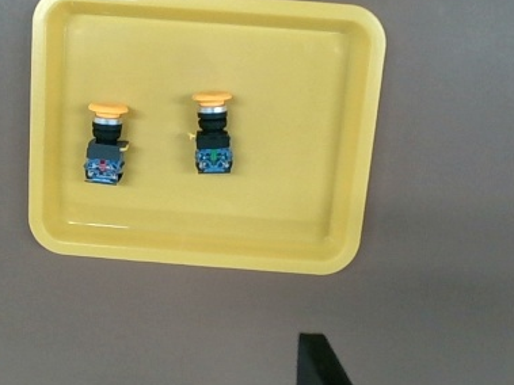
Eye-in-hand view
**How far do I need to slide sideways to line up with the yellow tray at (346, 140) (cm)? No need to be exact. Return JSON. Use signs: + is left.**
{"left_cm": -18}

**Estimate how much forward motion is left before the fingertips come level with the yellow tray. (in cm) No need to be exact. Return JSON.**
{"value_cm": 37}

**What is the up/down distance the TCP must travel in the tool frame to align with the yellow tray (cm)? No need to be exact. Return JSON. Use signs: + is up.**
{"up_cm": 3}

